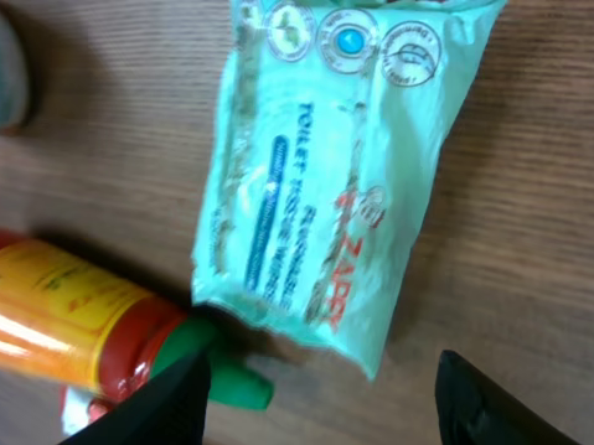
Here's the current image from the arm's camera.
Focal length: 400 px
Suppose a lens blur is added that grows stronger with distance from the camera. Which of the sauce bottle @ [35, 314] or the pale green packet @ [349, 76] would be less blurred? the pale green packet
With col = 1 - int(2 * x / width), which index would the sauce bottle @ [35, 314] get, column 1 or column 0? column 1
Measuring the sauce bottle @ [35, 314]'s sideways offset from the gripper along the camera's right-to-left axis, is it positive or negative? positive
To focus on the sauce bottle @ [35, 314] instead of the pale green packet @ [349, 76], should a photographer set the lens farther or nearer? farther
